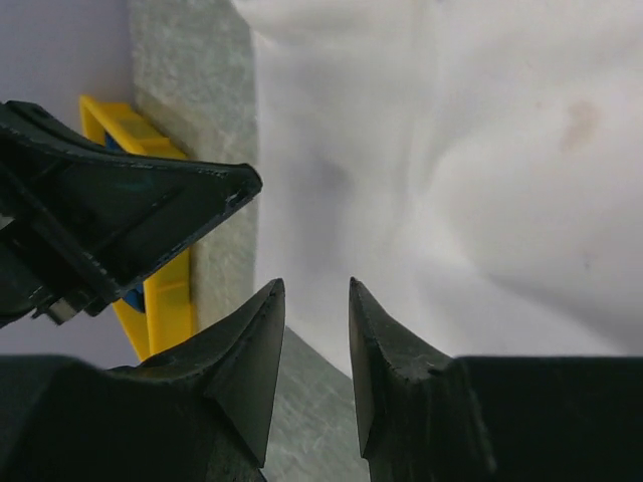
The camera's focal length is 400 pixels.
How far into the scene is pixel (x=369, y=153), counting from the camera? (in m)
Answer:
0.243 m, roughly.
Not the pixel distance, the real one: how far is pixel (x=260, y=157) from pixel (x=369, y=153)? (in m)
Answer:
~0.127 m
What distance is pixel (x=209, y=419) from the camera at? (in m)
Answer:
0.064 m, roughly.
What is the distance between the camera and pixel (x=474, y=220)? (in m)
Answer:
Somewhere near 0.199 m.
Estimate the distance between the camera and pixel (x=47, y=181). (in m)
Answer:
Roughly 0.172 m from the viewpoint.
What's the camera's distance to pixel (x=404, y=297)? (in m)
Answer:
Approximately 0.247 m.
How far into the scene is pixel (x=283, y=40), counting from the camera? (in m)
Answer:
Close to 0.275 m.
